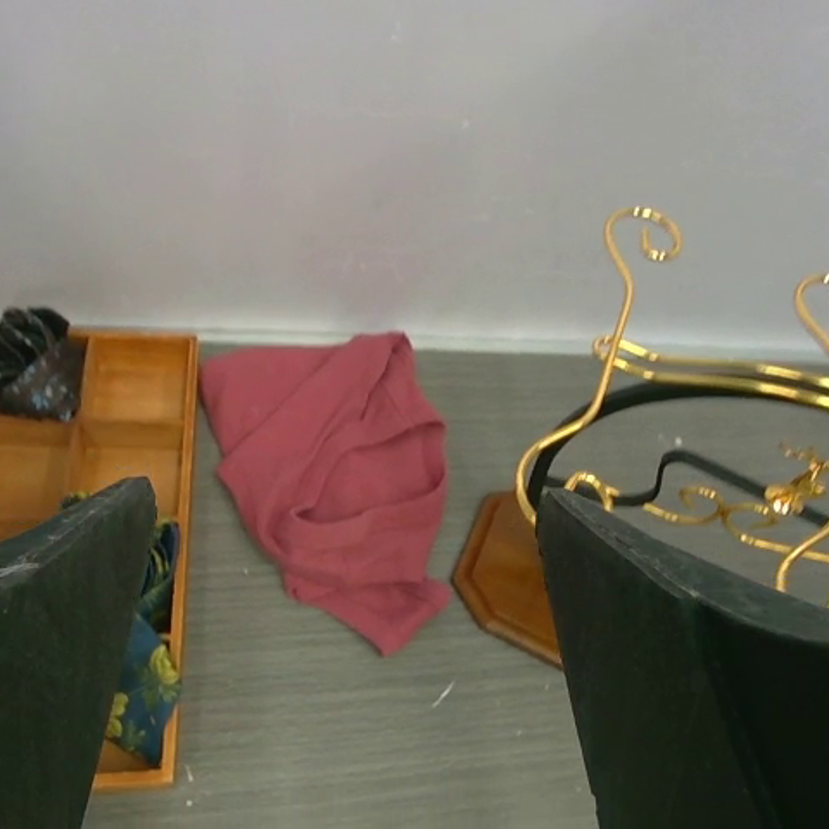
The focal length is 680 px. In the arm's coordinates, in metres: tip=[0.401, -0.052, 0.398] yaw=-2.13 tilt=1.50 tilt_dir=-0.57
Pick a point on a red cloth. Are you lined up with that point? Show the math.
Red cloth: at (329, 432)
Spot straight below the gripper: (263, 762)
Offset right in the picture ≈ 0.032 m
Offset up in the picture ≈ 0.249 m
Picture right, in the arm's axes = (cos(yaw), sin(yaw)) = (cos(-2.13), sin(-2.13)) = (-0.531, -0.848)
Picture up, in the arm's axes = (-sin(yaw), cos(yaw)) = (0.848, -0.531)
Move = offset right × picture right + offset up × picture up = 0.032 × (-0.531, -0.848) + 0.249 × (0.848, -0.531) = (0.194, -0.159) m
Target = tip + move = (0.401, -0.052) + (0.194, -0.159) = (0.595, -0.211) m
Length of the move = √(0.194² + (-0.159)²) = 0.251 m
Lined up (within 0.02 m)? 0.251 ≥ 0.02, so no
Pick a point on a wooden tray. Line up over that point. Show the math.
Wooden tray: at (133, 427)
Spot straight below the gripper: (263, 762)
Offset right in the picture ≈ -0.125 m
Offset up in the picture ≈ 0.232 m
Picture right, in the arm's axes = (cos(yaw), sin(yaw)) = (cos(-2.13), sin(-2.13)) = (-0.531, -0.848)
Picture up, in the arm's axes = (-sin(yaw), cos(yaw)) = (0.848, -0.531)
Move = offset right × picture right + offset up × picture up = -0.125 × (-0.531, -0.848) + 0.232 × (0.848, -0.531) = (0.263, -0.017) m
Target = tip + move = (0.401, -0.052) + (0.263, -0.017) = (0.664, -0.069) m
Length of the move = √(0.263² + (-0.017)²) = 0.264 m
Lined up before moving (within 0.02 m)? 0.264 ≥ 0.02, so no
